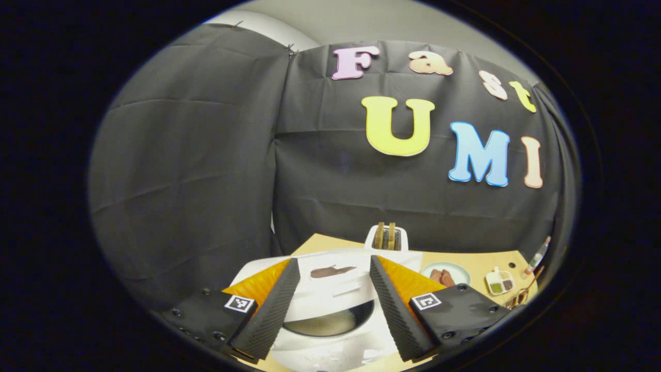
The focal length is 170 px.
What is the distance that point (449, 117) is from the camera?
19.24 inches

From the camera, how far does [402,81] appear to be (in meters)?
0.526

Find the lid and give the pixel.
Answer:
[330, 274]

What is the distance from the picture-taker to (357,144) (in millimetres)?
650

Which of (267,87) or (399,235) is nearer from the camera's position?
(399,235)

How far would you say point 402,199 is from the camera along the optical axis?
2.048ft

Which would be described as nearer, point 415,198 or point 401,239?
point 401,239

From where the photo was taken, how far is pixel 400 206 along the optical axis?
632mm

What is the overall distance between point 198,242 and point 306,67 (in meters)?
1.121

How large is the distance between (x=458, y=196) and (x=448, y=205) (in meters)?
0.063

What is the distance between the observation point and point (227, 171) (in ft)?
2.076

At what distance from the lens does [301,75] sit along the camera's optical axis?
0.697 meters

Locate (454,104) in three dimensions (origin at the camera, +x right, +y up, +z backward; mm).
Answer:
(526, 400, -463)

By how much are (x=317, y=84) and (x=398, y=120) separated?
1.468ft

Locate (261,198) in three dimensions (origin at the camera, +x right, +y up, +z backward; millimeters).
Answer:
(-374, -67, -837)

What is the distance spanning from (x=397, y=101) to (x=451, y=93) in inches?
10.56

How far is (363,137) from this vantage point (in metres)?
0.636

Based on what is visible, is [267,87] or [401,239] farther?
[267,87]
